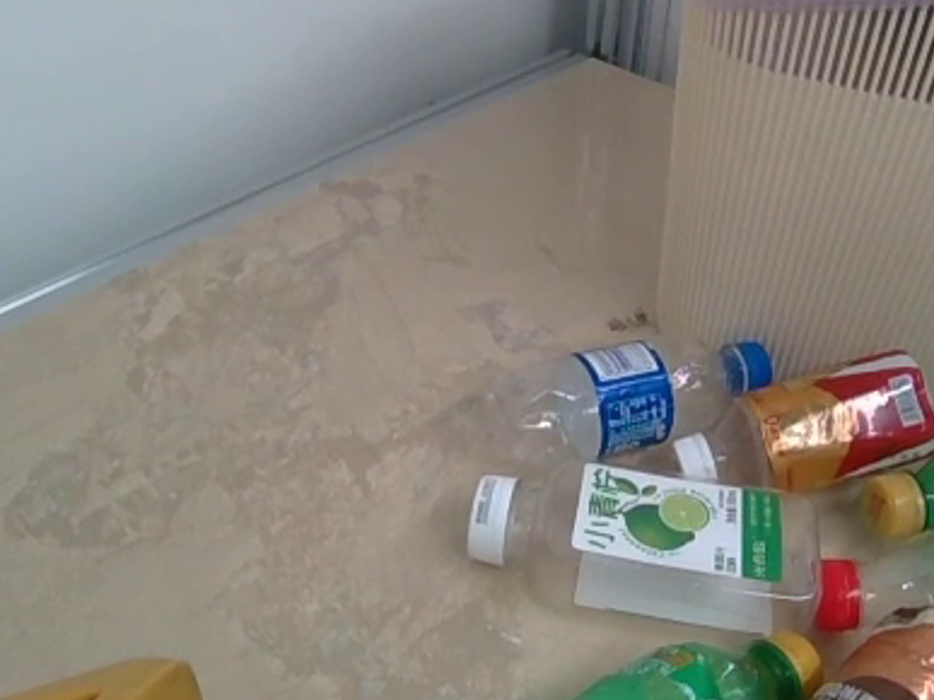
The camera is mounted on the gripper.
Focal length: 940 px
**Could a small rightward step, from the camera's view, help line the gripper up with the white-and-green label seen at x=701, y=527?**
yes

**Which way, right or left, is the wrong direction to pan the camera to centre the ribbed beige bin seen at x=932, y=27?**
left

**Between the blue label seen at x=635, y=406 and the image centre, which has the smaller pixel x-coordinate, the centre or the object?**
the centre

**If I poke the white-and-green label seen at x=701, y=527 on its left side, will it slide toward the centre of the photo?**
no

